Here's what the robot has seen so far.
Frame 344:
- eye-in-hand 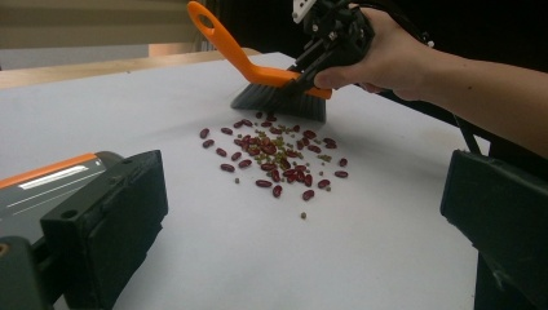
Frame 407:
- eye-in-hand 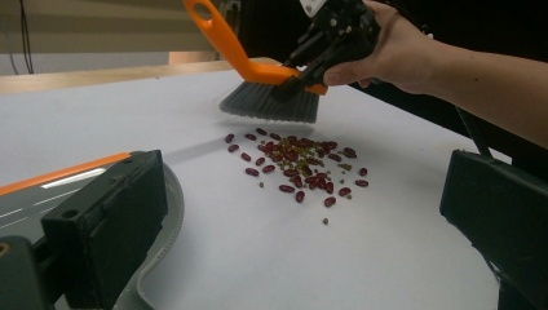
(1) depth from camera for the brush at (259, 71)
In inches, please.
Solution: 12.4
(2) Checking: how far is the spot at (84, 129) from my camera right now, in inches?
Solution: 11.5
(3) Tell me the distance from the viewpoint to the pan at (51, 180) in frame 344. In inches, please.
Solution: 8.6
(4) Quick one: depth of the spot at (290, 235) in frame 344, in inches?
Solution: 9.1
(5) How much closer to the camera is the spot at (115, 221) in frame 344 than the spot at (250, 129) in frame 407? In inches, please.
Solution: 12.2
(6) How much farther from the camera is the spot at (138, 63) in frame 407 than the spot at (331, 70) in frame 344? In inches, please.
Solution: 50.2
